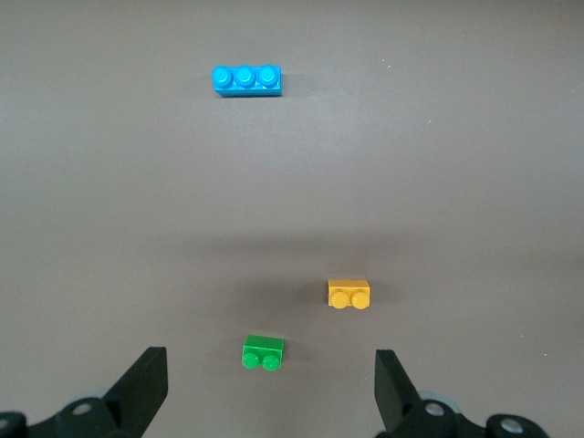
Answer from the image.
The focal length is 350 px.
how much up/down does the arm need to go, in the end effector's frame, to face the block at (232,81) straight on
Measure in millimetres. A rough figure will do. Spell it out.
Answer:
Two hundred twenty-nine millimetres up.
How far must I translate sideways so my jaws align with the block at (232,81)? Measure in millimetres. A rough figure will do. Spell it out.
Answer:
Seventy-eight millimetres left.
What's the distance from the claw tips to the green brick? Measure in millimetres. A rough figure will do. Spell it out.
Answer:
Four hundred eighteen millimetres.
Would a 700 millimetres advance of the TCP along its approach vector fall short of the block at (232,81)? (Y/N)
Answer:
N.
